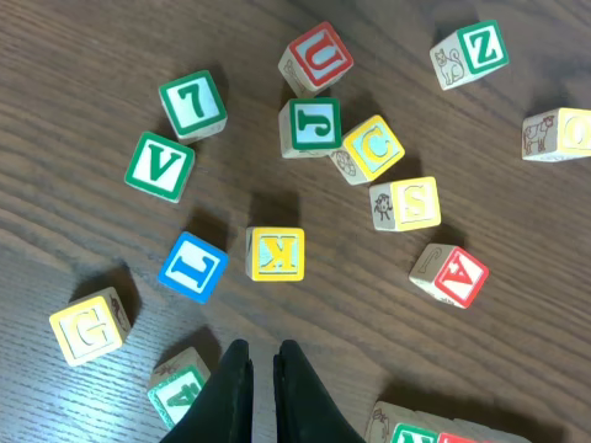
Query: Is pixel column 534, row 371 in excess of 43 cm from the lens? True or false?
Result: false
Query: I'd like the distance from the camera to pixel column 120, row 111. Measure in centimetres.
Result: 23.3
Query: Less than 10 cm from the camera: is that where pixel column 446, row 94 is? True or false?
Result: false
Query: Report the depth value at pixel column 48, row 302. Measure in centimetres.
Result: 22.3
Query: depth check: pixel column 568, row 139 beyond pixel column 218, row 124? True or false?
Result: true
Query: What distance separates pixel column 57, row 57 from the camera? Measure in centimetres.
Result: 22.4
